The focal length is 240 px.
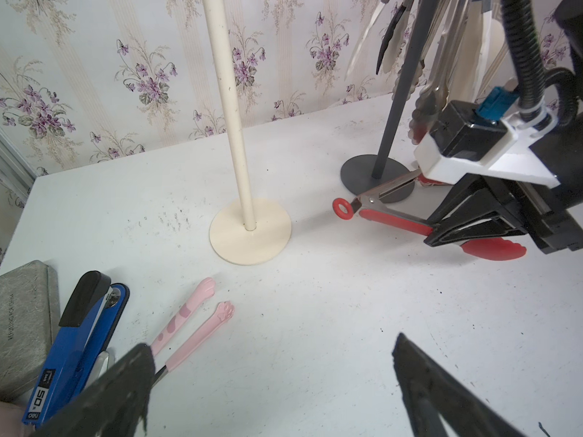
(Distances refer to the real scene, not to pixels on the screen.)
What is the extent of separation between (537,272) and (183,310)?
49.2cm

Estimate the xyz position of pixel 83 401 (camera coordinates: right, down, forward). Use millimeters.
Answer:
(-56, 46, 63)

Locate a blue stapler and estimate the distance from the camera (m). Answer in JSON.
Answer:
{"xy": [80, 341], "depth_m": 0.263}

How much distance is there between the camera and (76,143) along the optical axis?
51.3 centimetres

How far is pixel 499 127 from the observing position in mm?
162

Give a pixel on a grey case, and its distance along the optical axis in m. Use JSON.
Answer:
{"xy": [15, 325], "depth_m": 0.272}

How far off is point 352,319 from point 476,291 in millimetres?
177

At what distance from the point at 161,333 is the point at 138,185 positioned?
310 millimetres

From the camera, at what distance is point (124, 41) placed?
450 mm

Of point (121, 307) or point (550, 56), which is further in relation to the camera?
point (550, 56)

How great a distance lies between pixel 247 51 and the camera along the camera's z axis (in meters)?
0.563

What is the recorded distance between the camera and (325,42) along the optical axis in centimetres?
62.8

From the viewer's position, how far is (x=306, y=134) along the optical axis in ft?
1.998

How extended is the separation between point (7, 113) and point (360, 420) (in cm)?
75.4

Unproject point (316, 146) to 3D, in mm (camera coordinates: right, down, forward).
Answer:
(56, -159, 578)

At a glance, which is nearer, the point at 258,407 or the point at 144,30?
the point at 258,407

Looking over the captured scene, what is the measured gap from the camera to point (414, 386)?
0.283 ft

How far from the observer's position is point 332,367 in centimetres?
28.9

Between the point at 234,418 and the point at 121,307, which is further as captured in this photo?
the point at 121,307
